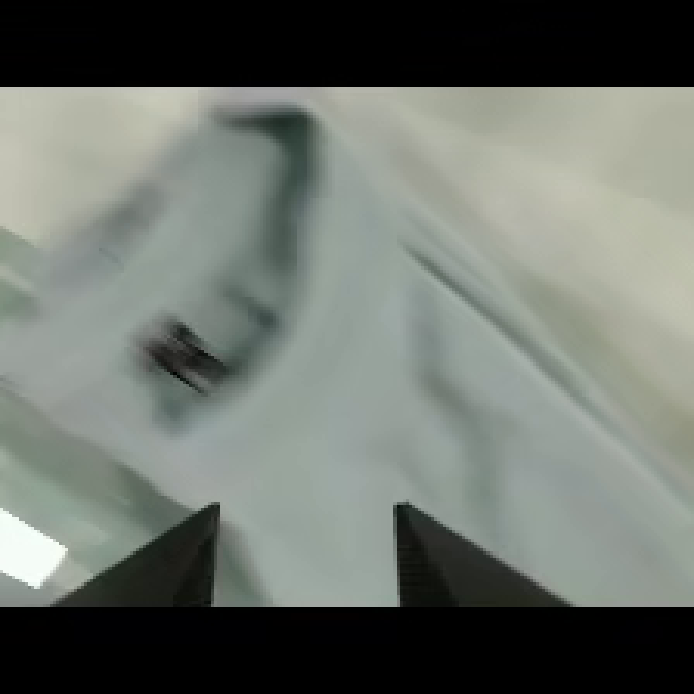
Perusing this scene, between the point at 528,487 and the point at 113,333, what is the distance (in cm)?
18.7

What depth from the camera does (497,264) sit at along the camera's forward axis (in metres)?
0.265

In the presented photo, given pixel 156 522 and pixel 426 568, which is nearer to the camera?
pixel 426 568

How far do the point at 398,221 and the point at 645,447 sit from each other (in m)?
0.124

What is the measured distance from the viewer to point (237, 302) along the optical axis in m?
0.297

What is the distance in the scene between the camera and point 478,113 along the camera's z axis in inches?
10.22

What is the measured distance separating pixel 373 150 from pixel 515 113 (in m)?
0.053

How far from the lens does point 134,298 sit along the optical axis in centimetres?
31.1

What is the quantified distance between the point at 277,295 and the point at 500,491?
118mm

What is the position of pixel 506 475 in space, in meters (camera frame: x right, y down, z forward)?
(0.080, 0.035, 0.276)

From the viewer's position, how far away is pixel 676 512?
26.3 cm

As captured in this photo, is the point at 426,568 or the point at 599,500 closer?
the point at 426,568

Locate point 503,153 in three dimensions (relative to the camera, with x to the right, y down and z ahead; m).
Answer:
(0.073, -0.085, 0.258)

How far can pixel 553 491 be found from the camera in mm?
272

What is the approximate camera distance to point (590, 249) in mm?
255

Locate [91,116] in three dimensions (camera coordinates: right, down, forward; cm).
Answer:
(-8.9, -11.5, 30.3)

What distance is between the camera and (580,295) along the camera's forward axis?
0.848 feet

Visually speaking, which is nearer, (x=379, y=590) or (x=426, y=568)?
(x=426, y=568)

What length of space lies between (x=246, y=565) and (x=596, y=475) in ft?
0.494

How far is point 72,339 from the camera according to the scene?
0.323m

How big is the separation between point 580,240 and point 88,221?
20.3 centimetres
